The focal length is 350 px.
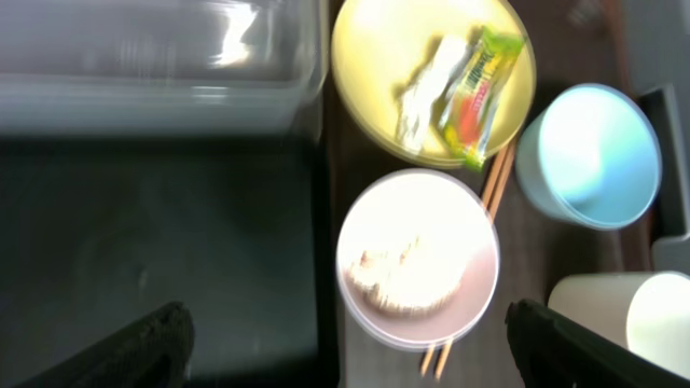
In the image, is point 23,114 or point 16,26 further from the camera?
point 16,26

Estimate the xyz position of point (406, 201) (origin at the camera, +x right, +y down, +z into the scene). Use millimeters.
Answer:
(45, 5, 269)

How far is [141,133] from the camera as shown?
0.227 metres

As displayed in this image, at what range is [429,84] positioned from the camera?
292mm

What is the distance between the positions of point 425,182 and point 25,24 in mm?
316

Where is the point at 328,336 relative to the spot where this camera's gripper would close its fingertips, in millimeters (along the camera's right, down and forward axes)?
(-14, 73, 166)

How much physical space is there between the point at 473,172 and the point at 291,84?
19.1 centimetres

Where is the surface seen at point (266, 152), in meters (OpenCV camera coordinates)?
(-0.062, -0.032, 0.268)

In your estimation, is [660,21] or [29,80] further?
[660,21]

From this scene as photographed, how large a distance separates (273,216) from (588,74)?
13.61 inches

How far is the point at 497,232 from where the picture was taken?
30.9 centimetres

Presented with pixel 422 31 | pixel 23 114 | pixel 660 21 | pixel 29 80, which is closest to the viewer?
pixel 23 114

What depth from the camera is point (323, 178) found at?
10.22 inches

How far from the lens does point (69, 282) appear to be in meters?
0.237

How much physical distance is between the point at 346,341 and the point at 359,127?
17.1 cm

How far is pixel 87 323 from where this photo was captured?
235mm

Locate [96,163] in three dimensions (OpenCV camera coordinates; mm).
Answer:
(-181, -23, 249)

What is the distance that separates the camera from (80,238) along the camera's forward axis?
0.242 metres

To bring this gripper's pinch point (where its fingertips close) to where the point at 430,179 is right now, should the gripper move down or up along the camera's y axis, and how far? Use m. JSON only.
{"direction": "up", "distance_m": 0.045}

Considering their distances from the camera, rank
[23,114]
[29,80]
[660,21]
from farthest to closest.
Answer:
[660,21] → [29,80] → [23,114]

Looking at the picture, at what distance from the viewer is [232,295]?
10.11 inches

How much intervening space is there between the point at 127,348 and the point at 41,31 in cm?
30.3

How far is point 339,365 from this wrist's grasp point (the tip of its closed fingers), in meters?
0.172

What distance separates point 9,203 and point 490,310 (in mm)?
370

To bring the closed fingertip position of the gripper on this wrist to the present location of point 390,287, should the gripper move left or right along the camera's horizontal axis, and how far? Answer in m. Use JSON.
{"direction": "right", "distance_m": 0.035}

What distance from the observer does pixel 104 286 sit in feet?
0.789
